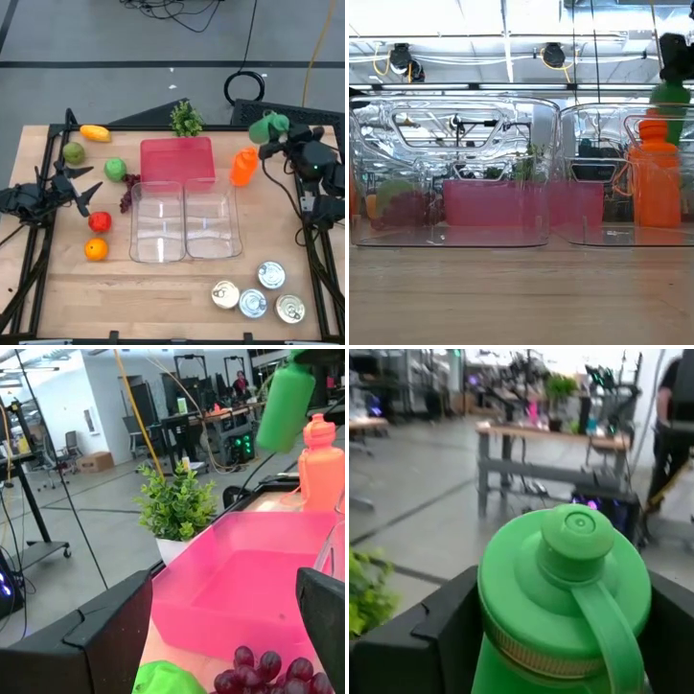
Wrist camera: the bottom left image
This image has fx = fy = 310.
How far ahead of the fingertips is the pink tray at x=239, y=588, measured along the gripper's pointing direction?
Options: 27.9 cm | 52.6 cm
27.9 cm
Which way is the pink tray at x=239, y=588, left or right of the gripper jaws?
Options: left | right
right
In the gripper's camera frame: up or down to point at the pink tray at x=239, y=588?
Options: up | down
down
